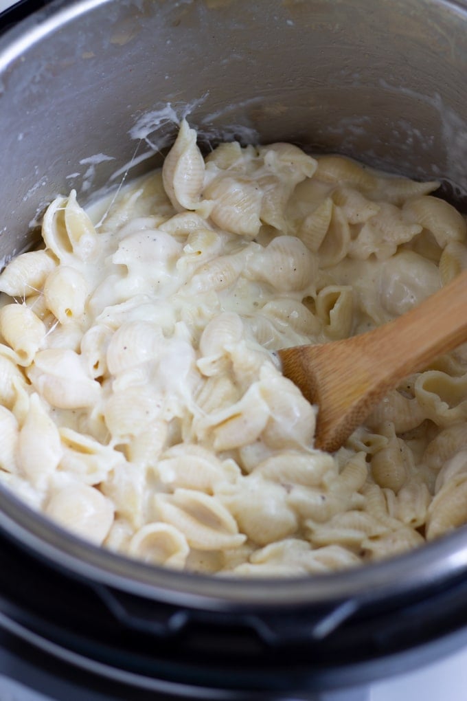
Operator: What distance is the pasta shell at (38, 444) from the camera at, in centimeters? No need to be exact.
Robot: It's 41 cm away.
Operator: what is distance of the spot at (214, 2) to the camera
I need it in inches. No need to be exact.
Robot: 18 in from the camera.
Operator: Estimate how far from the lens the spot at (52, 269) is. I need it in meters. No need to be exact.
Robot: Around 0.47 m.
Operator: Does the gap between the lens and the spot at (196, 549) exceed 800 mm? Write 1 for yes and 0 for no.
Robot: 0
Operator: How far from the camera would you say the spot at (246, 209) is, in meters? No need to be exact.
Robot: Looks like 0.48 m.
